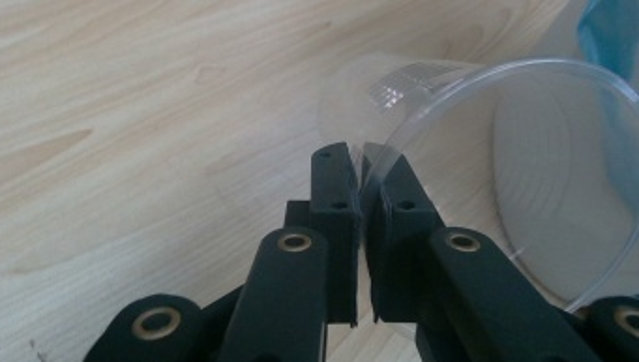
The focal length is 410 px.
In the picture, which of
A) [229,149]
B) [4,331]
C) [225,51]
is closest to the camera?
[4,331]

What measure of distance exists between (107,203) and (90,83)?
0.076 metres

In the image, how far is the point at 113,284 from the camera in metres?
0.174

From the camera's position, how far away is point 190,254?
187mm

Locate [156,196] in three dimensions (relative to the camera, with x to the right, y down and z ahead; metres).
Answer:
(-0.079, 0.007, 0.198)

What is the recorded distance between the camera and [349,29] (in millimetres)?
291

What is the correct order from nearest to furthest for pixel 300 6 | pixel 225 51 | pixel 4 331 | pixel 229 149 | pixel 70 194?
1. pixel 4 331
2. pixel 70 194
3. pixel 229 149
4. pixel 225 51
5. pixel 300 6

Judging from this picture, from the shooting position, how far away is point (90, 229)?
0.183m

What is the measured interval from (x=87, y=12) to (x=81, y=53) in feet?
0.118

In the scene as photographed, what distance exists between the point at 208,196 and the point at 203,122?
46 mm

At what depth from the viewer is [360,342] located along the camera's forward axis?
0.184m

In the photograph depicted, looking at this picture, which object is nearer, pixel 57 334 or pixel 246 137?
pixel 57 334

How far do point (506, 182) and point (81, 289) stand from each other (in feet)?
0.722

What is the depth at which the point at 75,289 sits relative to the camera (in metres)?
0.170

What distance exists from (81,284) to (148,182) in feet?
0.176

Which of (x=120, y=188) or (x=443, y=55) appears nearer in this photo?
(x=120, y=188)

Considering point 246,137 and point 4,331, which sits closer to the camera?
point 4,331

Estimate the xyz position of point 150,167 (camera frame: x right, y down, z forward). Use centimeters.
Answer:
(-8.5, -0.7, 20.4)

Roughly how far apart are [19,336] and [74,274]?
2.8cm

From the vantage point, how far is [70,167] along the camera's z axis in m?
0.195

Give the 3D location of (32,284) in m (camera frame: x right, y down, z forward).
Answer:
(-0.118, 0.042, 0.168)

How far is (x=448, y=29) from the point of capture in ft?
1.041

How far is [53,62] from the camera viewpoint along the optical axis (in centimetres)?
22.3
